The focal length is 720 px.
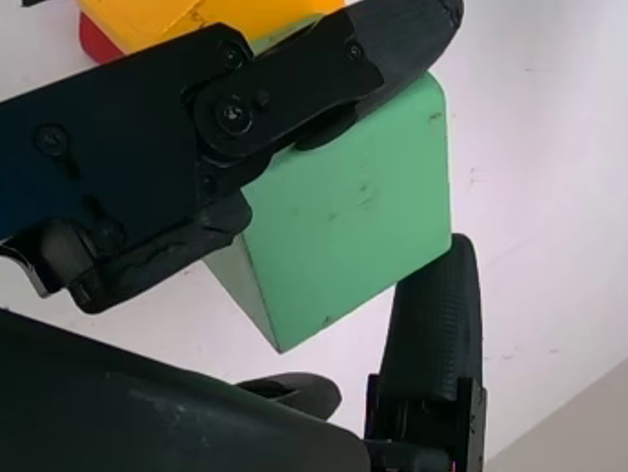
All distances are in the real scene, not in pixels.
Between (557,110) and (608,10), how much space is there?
65mm

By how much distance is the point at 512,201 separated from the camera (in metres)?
0.480

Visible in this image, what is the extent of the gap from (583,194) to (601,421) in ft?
1.327

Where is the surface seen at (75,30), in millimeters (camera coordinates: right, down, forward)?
(-79, -68, 238)

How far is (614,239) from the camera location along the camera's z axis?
62.6 centimetres

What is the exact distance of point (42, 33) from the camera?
23.1 cm

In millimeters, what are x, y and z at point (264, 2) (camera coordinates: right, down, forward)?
(-11, -53, 165)

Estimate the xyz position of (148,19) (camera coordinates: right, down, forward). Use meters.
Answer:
(-0.037, -0.048, 0.161)

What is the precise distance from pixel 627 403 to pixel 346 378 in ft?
1.792

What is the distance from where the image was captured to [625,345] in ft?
2.632

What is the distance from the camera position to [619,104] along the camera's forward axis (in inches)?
19.91

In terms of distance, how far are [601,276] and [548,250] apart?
12.9 centimetres

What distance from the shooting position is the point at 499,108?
416 mm

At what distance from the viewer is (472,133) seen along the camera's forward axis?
41.1 cm

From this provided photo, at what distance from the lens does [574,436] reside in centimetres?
81.3

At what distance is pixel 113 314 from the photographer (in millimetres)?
306

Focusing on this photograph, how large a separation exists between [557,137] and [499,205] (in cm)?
6.0
